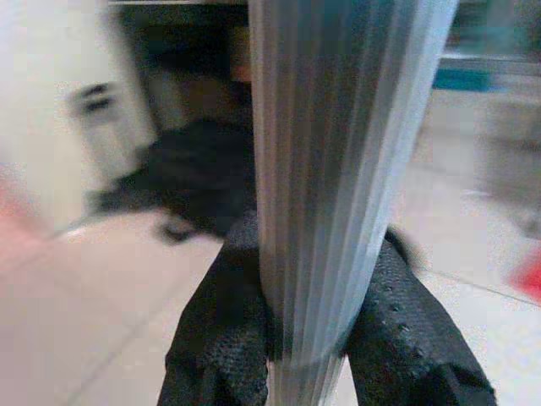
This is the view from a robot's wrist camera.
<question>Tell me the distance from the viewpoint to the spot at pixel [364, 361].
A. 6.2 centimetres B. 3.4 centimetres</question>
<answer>A.</answer>
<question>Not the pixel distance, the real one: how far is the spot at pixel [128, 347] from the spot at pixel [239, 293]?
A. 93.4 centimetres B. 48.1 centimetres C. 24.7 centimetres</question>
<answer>A.</answer>
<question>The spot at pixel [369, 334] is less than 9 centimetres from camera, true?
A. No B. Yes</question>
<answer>B.</answer>
